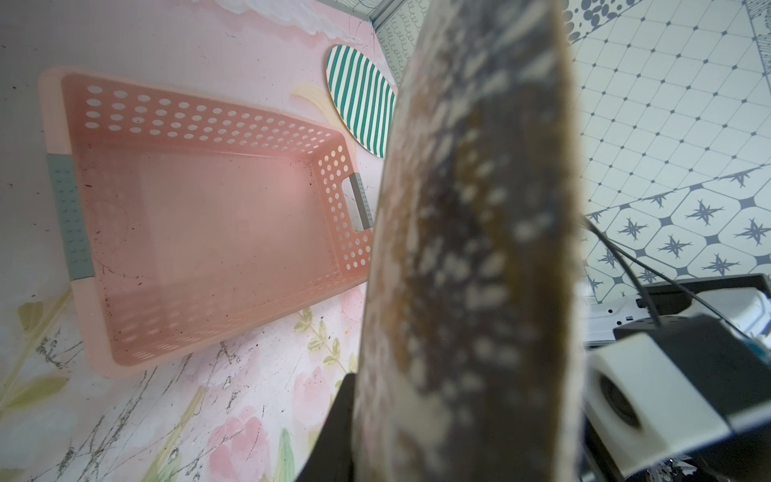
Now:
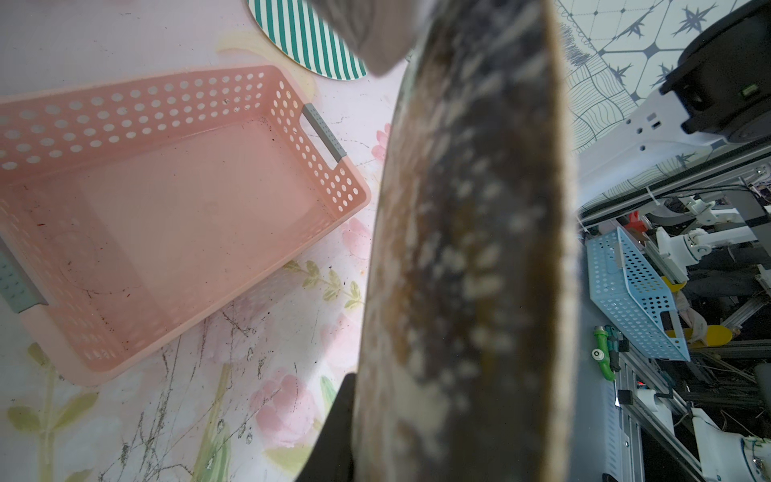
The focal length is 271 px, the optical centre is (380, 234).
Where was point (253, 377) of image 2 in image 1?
[222, 409]
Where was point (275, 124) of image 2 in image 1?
[317, 172]
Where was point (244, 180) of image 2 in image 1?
[277, 211]
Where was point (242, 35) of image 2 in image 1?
[313, 90]
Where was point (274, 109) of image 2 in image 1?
[322, 161]
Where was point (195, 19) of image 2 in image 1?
[282, 62]
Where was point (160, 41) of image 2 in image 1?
[250, 69]
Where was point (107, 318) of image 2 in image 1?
[110, 300]
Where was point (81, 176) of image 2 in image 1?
[142, 155]
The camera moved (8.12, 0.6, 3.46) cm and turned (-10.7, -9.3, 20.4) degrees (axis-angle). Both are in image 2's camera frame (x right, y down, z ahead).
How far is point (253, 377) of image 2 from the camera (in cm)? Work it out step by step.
Match in image 1: (222, 409)
Lens distortion: small, but non-square pixels can throw off triangulation
Depth ~ 29.0 cm
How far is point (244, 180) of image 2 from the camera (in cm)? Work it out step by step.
Match in image 1: (277, 211)
Lens distortion: small
Corrected for the turn = (277, 211) rotated by (10.7, 9.3, -20.4) degrees = (312, 191)
Parallax in x = 312 - 244 = 68 px
Pixels from centre = 312 - 380 = -68 px
Depth = (focal length * move right - pixels from centre * move ahead) / parallax = (271 * 8.12 - (-68) * 3.46) / 68 = (2200.52 - (-235.28)) / 68 = 2435.8 / 68 = 35.8 cm
